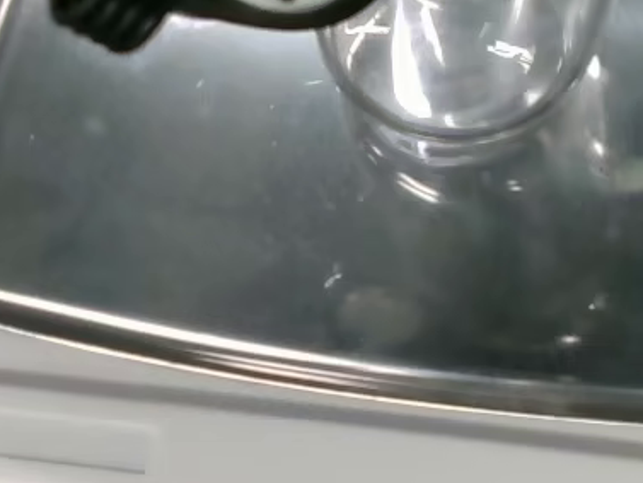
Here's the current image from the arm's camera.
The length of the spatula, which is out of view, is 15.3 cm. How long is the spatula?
The spatula is 15.3 cm long.

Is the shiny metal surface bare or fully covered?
Mostly bare

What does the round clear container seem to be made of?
It seems to be made of clear glass.

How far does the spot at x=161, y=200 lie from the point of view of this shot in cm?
18.7 centimeters

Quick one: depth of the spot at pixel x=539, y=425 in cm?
17.5 centimeters

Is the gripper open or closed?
Can't tell from this view

